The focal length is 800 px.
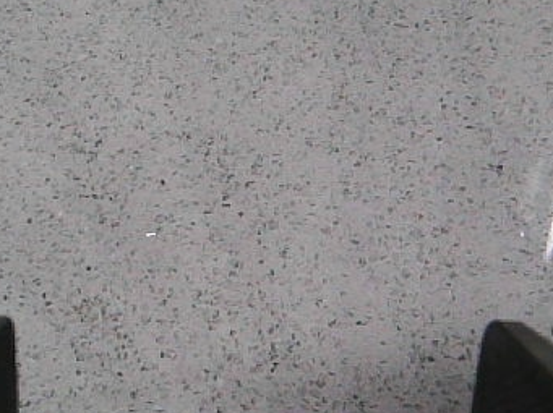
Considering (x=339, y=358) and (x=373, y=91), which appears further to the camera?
(x=373, y=91)

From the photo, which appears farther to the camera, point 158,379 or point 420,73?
point 420,73

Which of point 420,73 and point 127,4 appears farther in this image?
point 127,4

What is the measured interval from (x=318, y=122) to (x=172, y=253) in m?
0.085

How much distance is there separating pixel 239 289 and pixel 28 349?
0.264 feet

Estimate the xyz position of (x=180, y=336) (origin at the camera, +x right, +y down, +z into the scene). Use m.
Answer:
(-0.035, 0.047, 0.294)

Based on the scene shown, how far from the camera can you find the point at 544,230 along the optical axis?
1.013 feet

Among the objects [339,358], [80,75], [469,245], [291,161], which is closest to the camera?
[339,358]

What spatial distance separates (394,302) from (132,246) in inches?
4.10

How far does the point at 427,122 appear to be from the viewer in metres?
0.339

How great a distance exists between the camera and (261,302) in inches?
11.77

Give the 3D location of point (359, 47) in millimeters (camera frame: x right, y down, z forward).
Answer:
(37, -72, 363)

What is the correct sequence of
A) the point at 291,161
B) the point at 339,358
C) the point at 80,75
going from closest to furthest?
the point at 339,358
the point at 291,161
the point at 80,75

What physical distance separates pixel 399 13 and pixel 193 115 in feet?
0.351

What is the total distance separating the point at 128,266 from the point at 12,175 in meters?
0.074

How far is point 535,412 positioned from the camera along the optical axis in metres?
0.102

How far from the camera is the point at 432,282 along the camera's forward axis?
300 millimetres

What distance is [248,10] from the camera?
381mm

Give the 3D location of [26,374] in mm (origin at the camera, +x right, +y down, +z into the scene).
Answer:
(-90, 61, 292)

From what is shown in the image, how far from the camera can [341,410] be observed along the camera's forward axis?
0.274 m

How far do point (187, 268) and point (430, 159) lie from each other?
4.23 inches

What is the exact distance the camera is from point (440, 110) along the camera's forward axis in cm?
34.1

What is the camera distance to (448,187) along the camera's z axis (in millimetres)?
322
